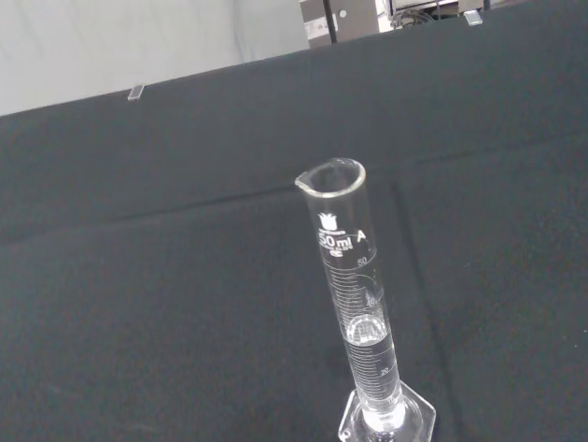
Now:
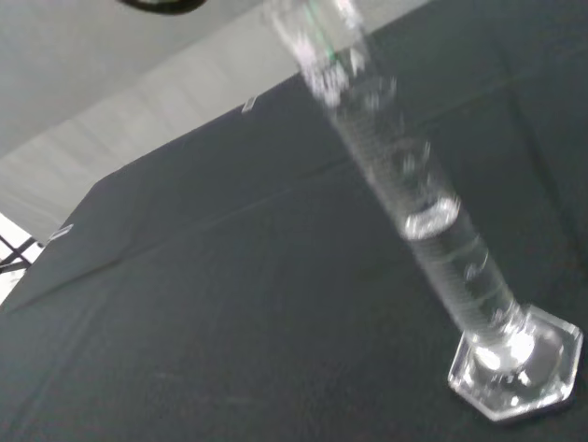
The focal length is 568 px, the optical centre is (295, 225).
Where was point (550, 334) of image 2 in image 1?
[415, 406]
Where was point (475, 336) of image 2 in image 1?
[368, 404]
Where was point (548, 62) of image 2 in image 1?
[423, 155]
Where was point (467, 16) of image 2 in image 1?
[358, 79]
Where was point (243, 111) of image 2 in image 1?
[128, 99]
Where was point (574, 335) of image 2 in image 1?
[432, 411]
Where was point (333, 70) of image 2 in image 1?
[342, 237]
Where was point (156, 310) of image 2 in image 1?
[38, 310]
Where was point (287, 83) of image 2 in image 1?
[179, 82]
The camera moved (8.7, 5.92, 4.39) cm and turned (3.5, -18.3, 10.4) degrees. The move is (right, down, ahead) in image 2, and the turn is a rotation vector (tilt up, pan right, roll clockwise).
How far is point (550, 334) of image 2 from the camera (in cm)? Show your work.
Match in image 1: (415, 406)
Lens distortion: small
Corrected for the turn = (415, 406) rotated by (-3.5, 18.3, -10.4) degrees = (673, 427)
Disparity in x = 673 - 550 = 123 px
Pixels from centre = 673 - 295 = 378 px
Depth = (focal length · move right - pixels from centre · move ahead) / disparity = (568 · 8.7 - 378 · 4.39) / 123 = (4941.6 - 1659.42) / 123 = 3282.18 / 123 = 26.7 cm
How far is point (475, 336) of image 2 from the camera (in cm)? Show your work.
Match in image 1: (368, 404)
Lens distortion: small
Corrected for the turn = (368, 404) rotated by (-3.5, 18.3, -10.4) degrees = (611, 429)
Disparity in x = 611 - 475 = 136 px
Pixels from centre = 611 - 295 = 316 px
Depth = (focal length · move right - pixels from centre · move ahead) / disparity = (568 · 8.7 - 316 · 4.39) / 136 = (4941.6 - 1387.24) / 136 = 3554.36 / 136 = 26.1 cm
